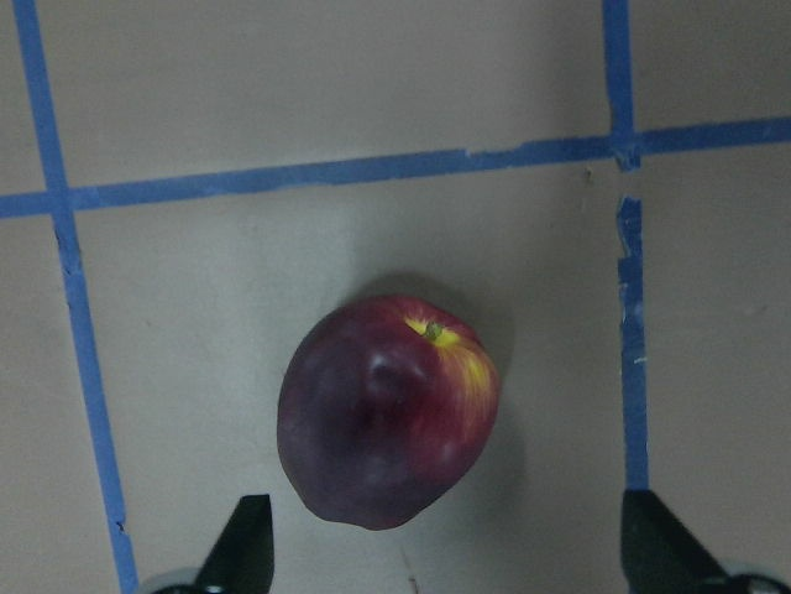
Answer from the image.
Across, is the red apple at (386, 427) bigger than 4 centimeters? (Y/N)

Y

